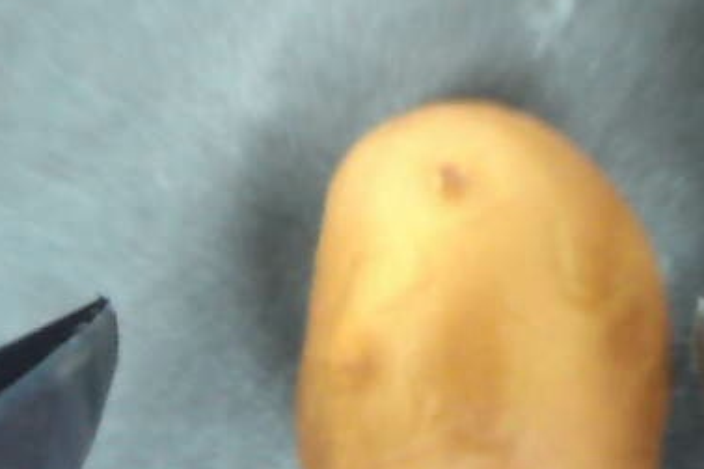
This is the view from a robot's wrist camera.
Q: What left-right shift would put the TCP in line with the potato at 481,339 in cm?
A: 0.9 cm to the right
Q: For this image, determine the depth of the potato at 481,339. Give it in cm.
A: 12.4 cm
